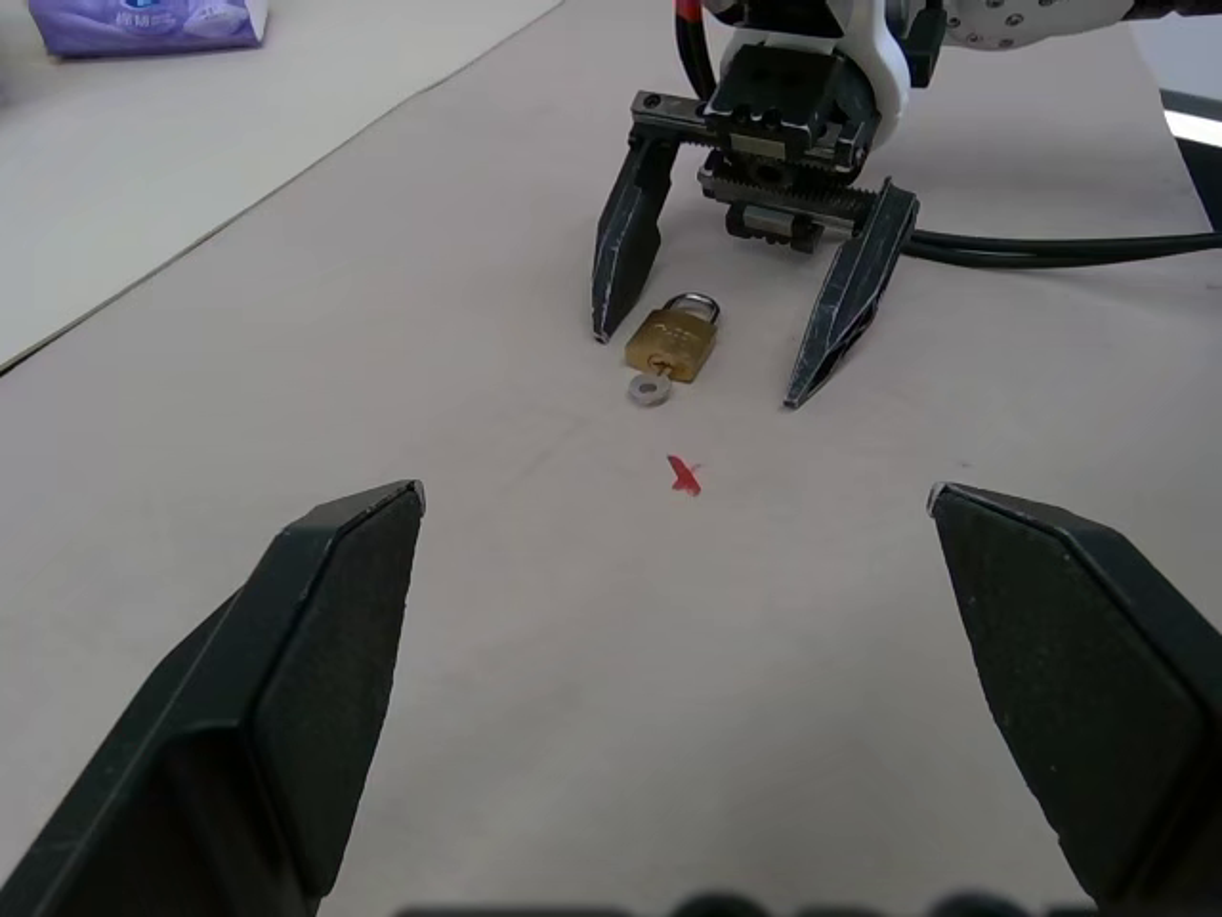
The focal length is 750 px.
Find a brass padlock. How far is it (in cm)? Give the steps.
Location: (673, 344)
Edge pixels: (646, 319), (709, 351)
Size in the image = √((709 - 646)² + (351 - 319)²) = 71 px
Physical size ≈ 2.4 cm
Distance = focal length · physical size / size in the image = 750 · 2.4 / 71 = 25.4 cm
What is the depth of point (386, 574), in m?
0.088
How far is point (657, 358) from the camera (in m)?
0.242
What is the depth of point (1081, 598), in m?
0.072
